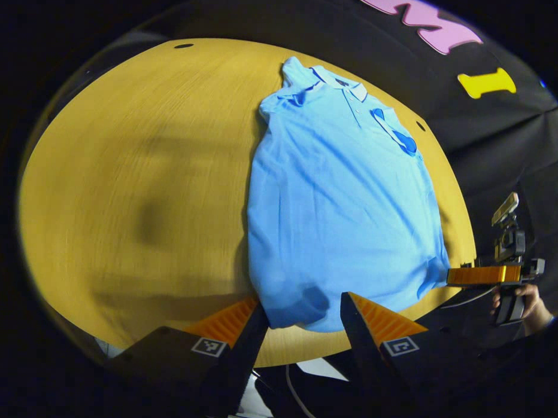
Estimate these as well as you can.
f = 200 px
- What depth would a depth sensor at the camera report for the light blue polo shirt located at (335, 198)?
- 19.6 centimetres
- What depth would a depth sensor at the camera report for the spot at (327, 273)?
- 15.9 centimetres
- What depth would a depth sensor at the camera report for the spot at (395, 168)?
- 27.5 centimetres
- What depth would a depth sensor at the camera report for the spot at (412, 173)?
- 30.0 centimetres
